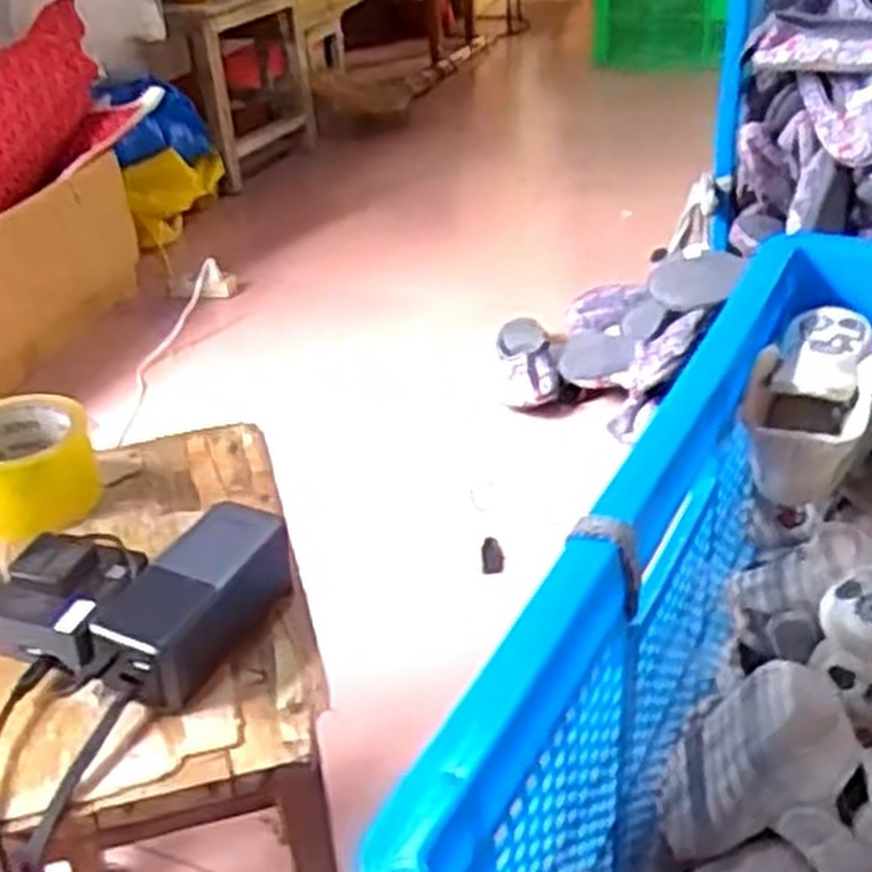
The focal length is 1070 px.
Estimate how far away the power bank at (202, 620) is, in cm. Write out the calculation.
Edge pixels: (119, 677), (280, 516)
Actual size ≈ 13.3 cm
Size in the image = √((280 - 119)² + (677 - 516)²) = 228 px
Depth = focal length × actual size / size in the image = 1070 × 13.3 / 228 = 62.4 cm
